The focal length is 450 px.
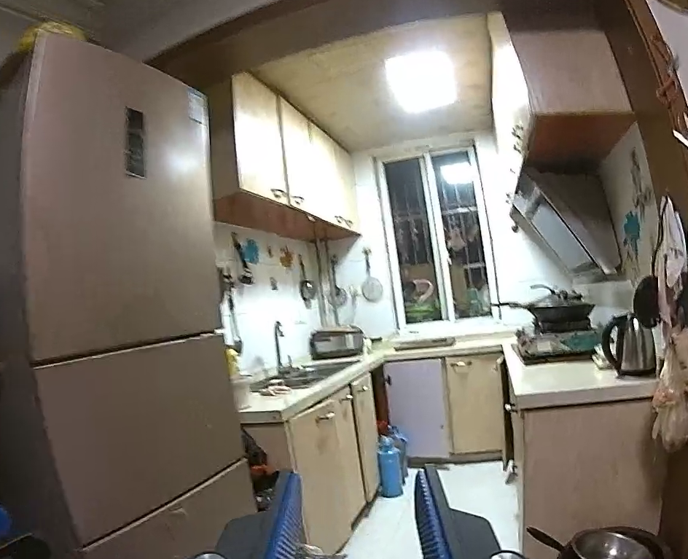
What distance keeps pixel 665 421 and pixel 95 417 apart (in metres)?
1.382

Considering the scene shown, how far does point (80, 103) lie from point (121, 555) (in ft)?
3.031

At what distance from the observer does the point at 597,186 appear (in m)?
1.785

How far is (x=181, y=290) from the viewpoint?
1.017m

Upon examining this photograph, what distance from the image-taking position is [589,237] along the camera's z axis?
1731 millimetres

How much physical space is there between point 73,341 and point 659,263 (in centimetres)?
140.6

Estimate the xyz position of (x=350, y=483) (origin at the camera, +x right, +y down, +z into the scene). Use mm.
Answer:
(31, 969, 1989)

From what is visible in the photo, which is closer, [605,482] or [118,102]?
[118,102]

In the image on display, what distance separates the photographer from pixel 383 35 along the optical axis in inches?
73.70

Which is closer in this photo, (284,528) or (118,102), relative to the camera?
(284,528)

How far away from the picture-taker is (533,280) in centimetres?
297.5

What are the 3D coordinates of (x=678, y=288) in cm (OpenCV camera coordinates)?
(87.4, -2.0, 94.4)

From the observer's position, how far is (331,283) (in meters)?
3.443

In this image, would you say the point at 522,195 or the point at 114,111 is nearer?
the point at 114,111

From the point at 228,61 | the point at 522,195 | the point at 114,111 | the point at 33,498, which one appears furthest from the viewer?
the point at 522,195

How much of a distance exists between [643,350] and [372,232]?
7.792 ft

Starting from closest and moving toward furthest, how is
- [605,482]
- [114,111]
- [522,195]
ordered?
[114,111] → [605,482] → [522,195]

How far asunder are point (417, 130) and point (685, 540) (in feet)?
9.693

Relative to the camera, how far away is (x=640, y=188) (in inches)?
52.65

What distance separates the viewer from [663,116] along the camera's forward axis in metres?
0.956

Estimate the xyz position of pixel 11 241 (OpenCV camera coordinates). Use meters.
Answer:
(-0.628, -0.104, 0.684)

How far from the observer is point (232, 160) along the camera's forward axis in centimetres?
182.0

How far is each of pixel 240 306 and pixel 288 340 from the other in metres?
0.543
